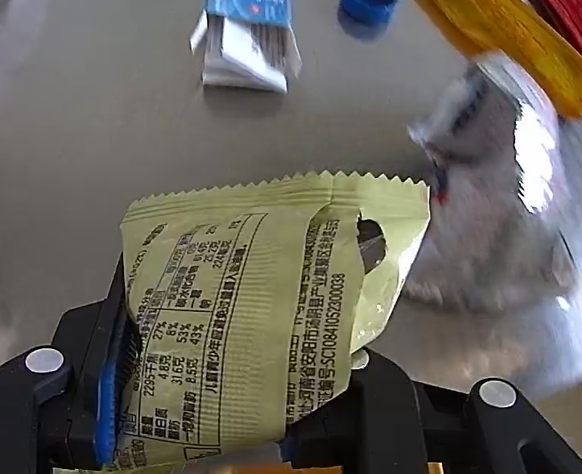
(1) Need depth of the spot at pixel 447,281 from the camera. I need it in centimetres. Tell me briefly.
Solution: The z-distance from the camera to the spot at pixel 447,281 is 18.8 centimetres.
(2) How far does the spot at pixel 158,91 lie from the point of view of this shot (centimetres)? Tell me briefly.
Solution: In camera coordinates, the spot at pixel 158,91 has a depth of 21.7 centimetres.
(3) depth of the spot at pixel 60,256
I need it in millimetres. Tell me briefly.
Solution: The range from the camera to the spot at pixel 60,256 is 182 millimetres.
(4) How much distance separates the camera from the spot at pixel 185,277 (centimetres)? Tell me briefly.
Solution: The estimated depth of the spot at pixel 185,277 from the camera is 8.9 centimetres.
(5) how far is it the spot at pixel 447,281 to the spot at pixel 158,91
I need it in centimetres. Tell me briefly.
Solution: Going straight from the spot at pixel 447,281 to the spot at pixel 158,91 covers 15.4 centimetres.
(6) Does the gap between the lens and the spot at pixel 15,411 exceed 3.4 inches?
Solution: no
